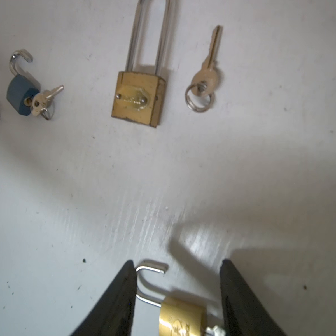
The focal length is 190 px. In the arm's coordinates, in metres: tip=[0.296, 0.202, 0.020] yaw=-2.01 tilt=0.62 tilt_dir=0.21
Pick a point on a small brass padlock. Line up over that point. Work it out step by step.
Small brass padlock: pixel (181, 317)
Spot straight below the gripper: (186, 258)
Offset right in the picture ≈ -0.002 m
Offset up in the picture ≈ -0.027 m
Picture right, in the arm's axes = (cos(yaw), sin(yaw)) = (cos(-2.01), sin(-2.01)) = (-0.425, -0.905)
Picture up, in the arm's axes = (-sin(yaw), cos(yaw)) = (0.905, -0.425)
Move = offset right * picture right + offset up * picture up = -0.002 * (-0.425, -0.905) + (-0.027) * (0.905, -0.425) = (-0.024, 0.013) m
Target = tip + move = (0.296, 0.202) + (-0.024, 0.013) = (0.272, 0.215) m
Distance to move = sqrt((-0.024)^2 + 0.013^2) = 0.027 m
Lined up to begin with (within 0.02 m)? 0.027 >= 0.02, so no
